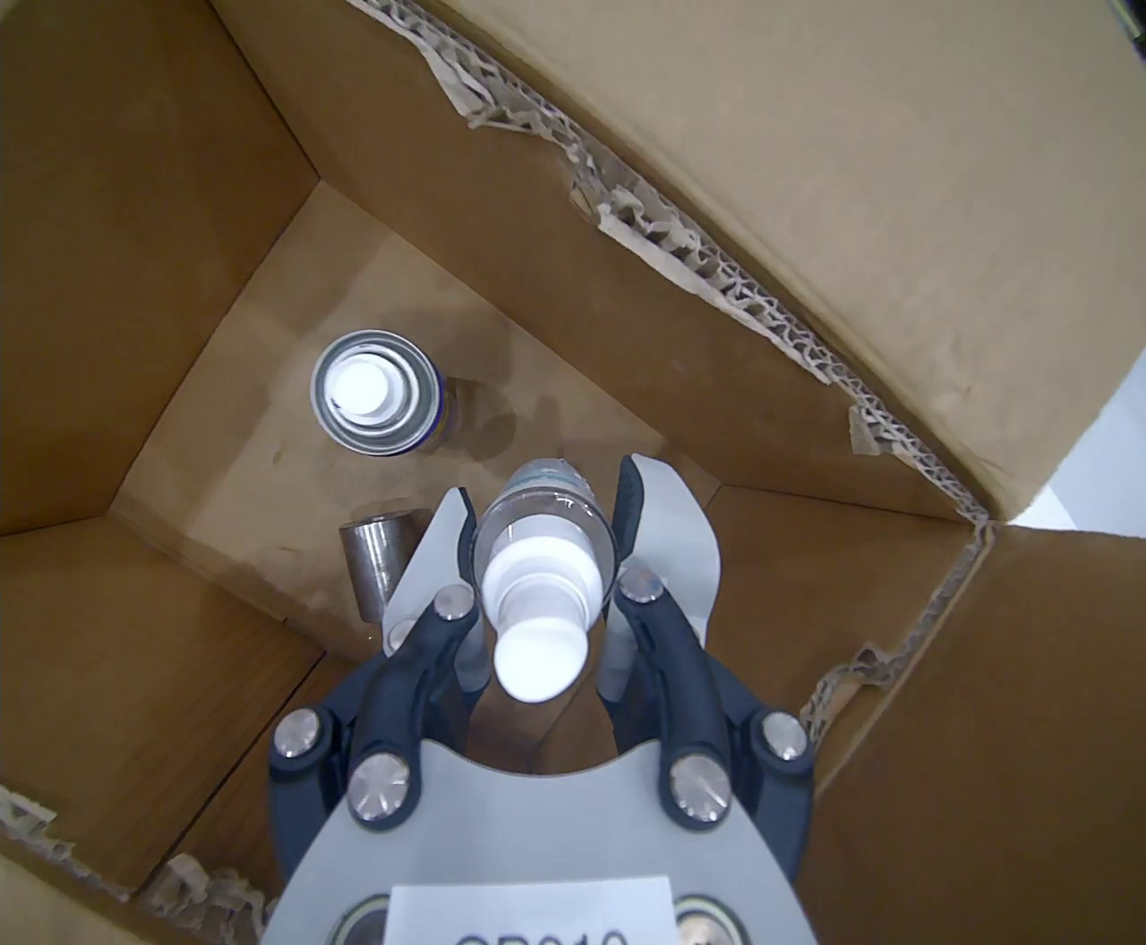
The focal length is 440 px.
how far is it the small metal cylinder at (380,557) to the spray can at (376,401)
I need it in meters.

0.107 meters

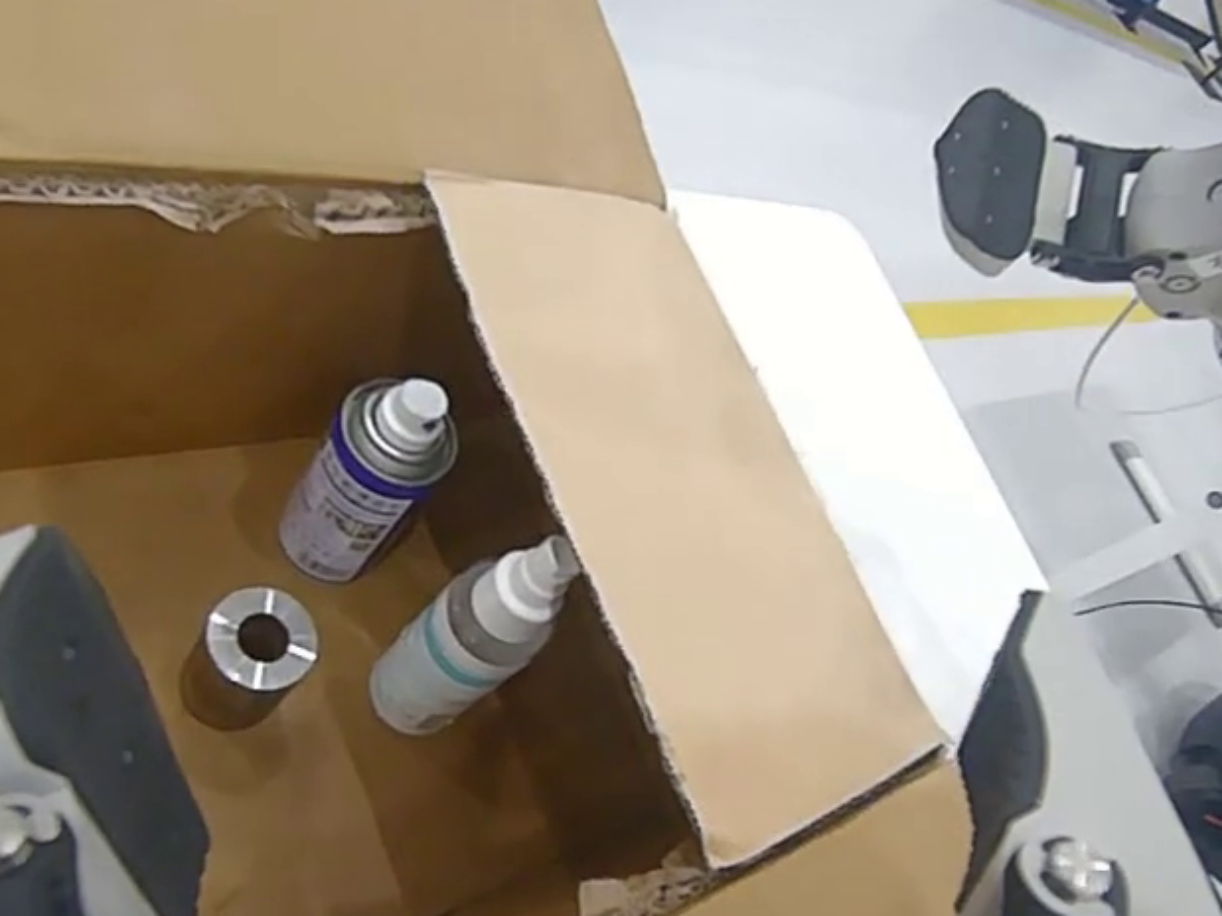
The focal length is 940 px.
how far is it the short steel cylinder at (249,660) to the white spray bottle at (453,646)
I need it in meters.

0.070 meters

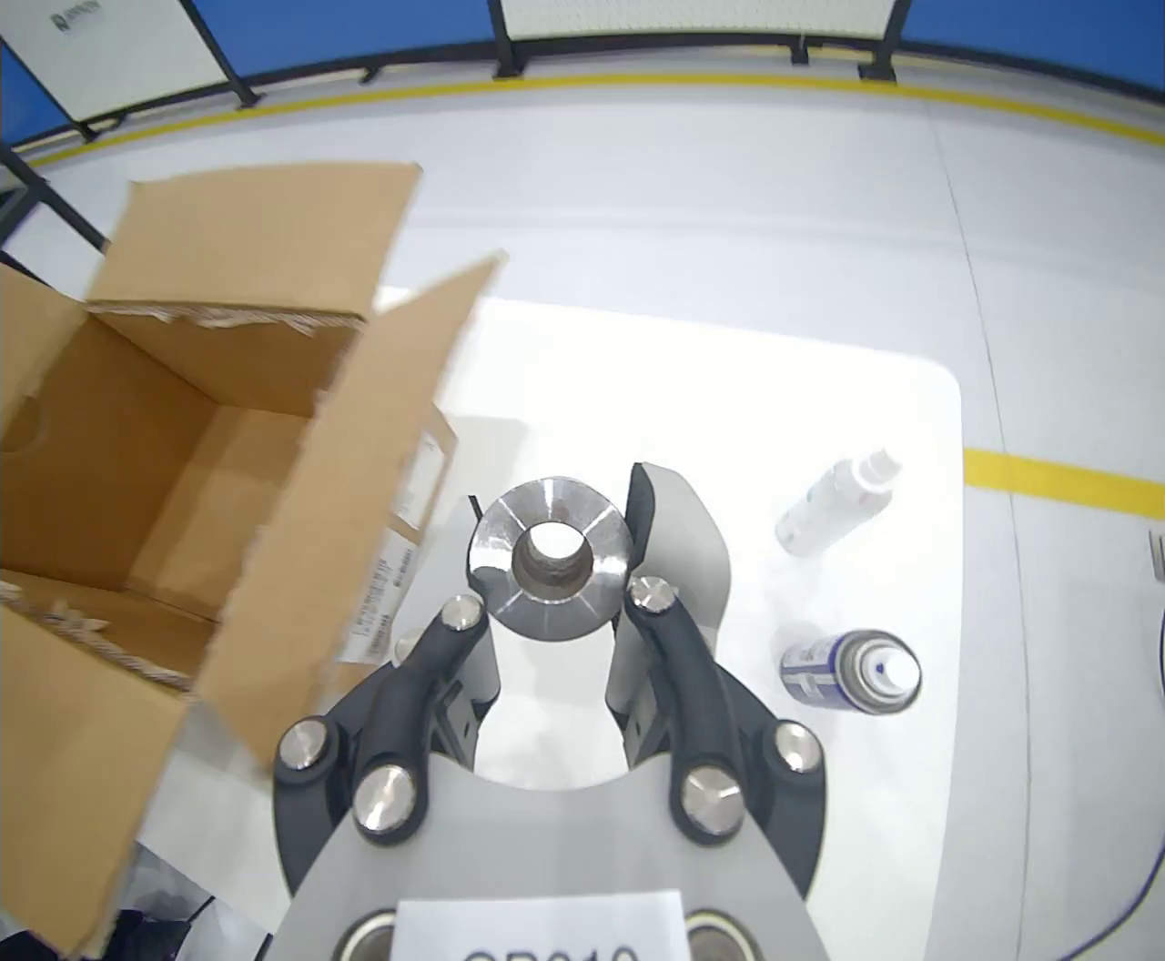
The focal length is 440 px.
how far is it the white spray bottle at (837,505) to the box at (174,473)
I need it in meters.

0.600 meters

